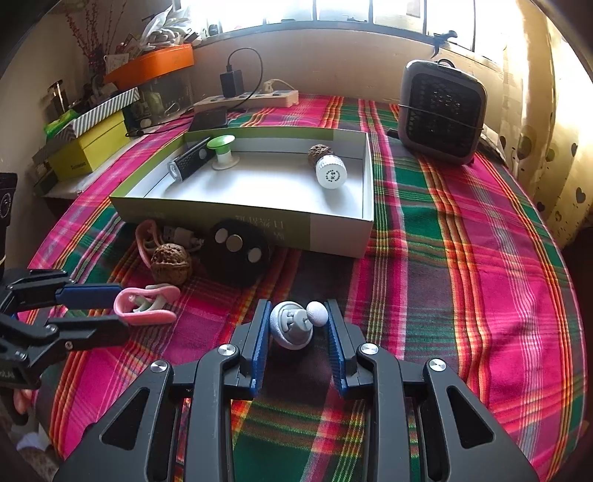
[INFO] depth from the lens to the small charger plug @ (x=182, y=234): 15.8 centimeters
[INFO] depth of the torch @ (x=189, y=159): 23.1 centimeters
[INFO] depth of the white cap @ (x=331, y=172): 19.1 centimeters
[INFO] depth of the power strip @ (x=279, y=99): 39.6 centimeters
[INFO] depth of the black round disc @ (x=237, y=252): 14.2 centimeters
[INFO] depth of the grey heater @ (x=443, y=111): 19.9 centimeters
